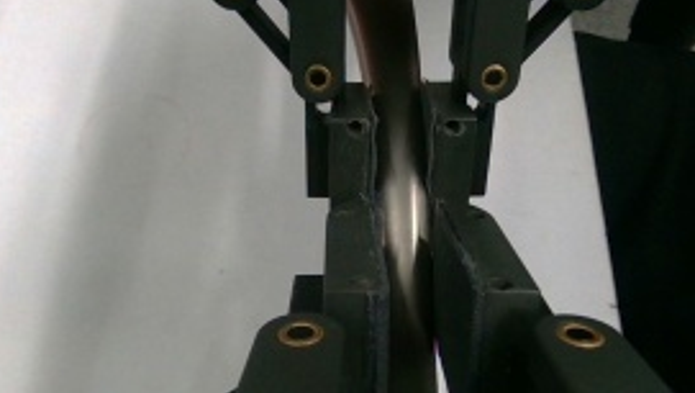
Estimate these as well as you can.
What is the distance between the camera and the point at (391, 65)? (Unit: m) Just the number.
0.113
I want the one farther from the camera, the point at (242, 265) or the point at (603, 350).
point at (242, 265)
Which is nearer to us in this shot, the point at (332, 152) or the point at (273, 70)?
point at (332, 152)
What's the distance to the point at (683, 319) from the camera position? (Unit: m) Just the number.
0.242
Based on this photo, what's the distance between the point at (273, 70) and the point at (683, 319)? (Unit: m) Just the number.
0.207
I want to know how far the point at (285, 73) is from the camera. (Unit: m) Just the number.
0.216
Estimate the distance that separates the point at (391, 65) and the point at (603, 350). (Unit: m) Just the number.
0.070
